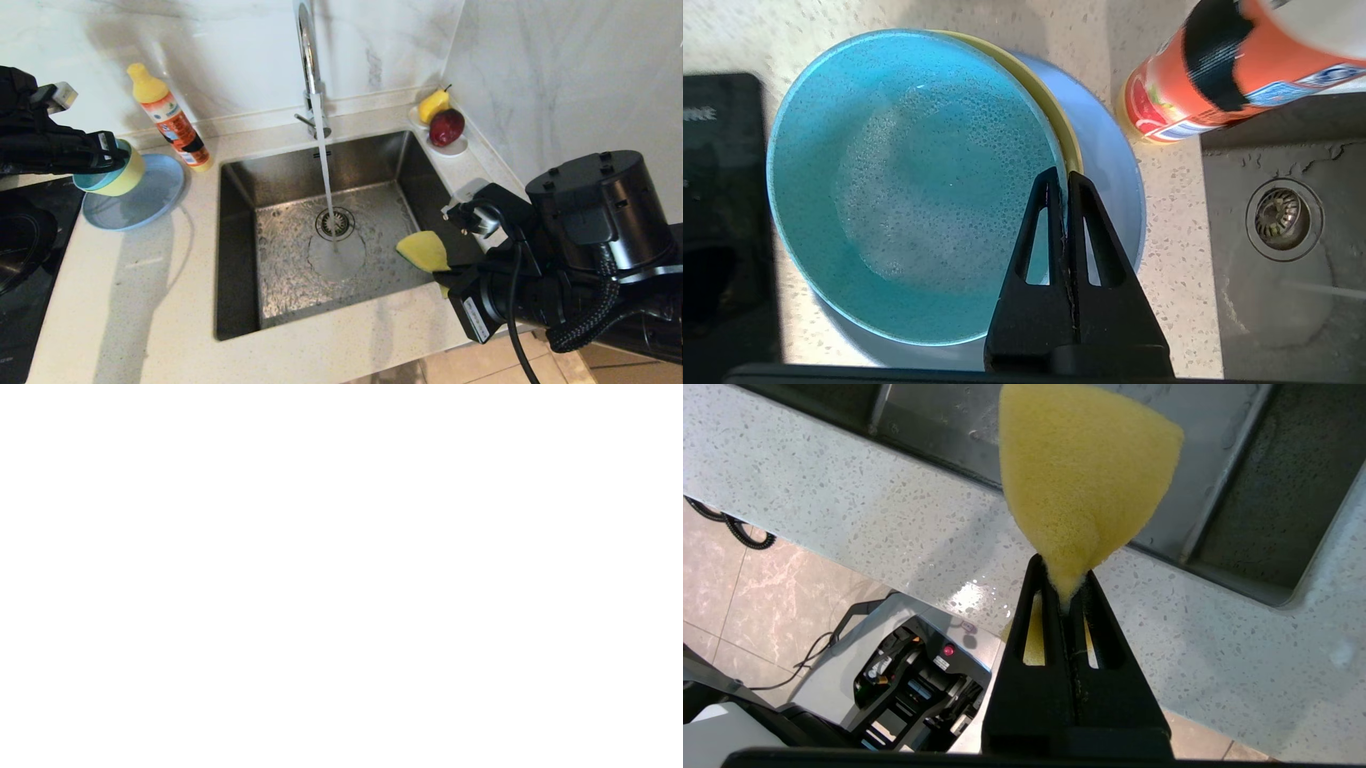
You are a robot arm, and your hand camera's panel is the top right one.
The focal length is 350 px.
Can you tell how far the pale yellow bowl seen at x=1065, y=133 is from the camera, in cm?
14.0 centimeters
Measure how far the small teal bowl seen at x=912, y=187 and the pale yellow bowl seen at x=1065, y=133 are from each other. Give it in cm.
9.0 centimeters
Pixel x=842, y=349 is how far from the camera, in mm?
209 millimeters
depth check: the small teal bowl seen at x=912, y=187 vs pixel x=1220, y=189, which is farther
Pixel x=1220, y=189
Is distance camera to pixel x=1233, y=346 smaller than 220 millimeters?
Nope
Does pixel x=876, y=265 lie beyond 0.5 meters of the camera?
Nope
